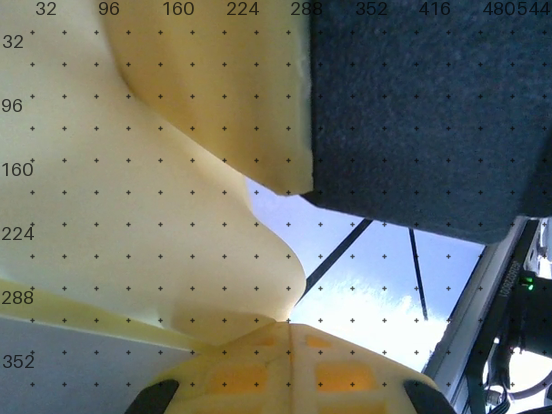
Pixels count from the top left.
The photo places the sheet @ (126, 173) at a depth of 6.6 cm.
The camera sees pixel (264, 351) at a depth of 7.4 cm.
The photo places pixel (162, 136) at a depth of 7.0 cm.
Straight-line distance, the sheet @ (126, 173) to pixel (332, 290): 7.5 cm.
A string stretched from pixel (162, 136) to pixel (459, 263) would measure 19.6 cm.
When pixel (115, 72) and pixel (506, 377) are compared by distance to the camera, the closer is pixel (115, 72).
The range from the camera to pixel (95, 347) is 6.4 cm.
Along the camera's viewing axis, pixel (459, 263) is 20.9 cm out.
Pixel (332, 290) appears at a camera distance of 11.6 cm.
